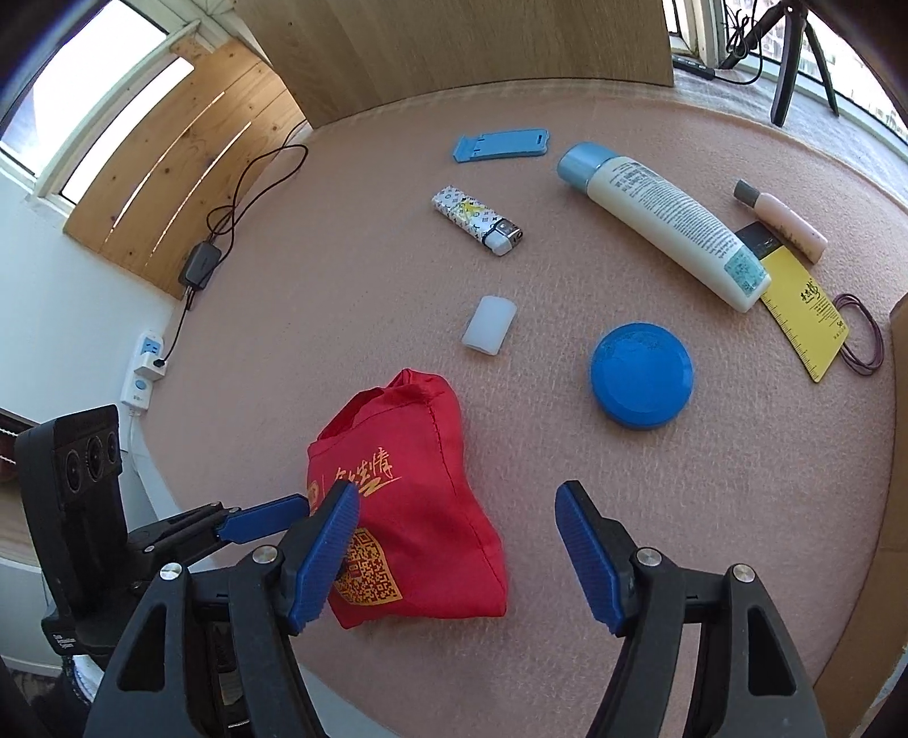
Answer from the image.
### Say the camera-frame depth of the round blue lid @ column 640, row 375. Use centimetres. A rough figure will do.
14 cm.

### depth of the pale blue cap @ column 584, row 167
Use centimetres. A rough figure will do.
17 cm.

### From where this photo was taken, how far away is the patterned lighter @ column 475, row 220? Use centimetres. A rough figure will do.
21 cm.

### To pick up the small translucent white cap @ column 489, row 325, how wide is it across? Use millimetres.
20 mm.

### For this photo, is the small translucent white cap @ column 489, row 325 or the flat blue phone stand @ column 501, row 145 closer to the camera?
The small translucent white cap.

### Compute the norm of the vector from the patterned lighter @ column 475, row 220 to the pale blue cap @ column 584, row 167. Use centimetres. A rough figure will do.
8 cm.

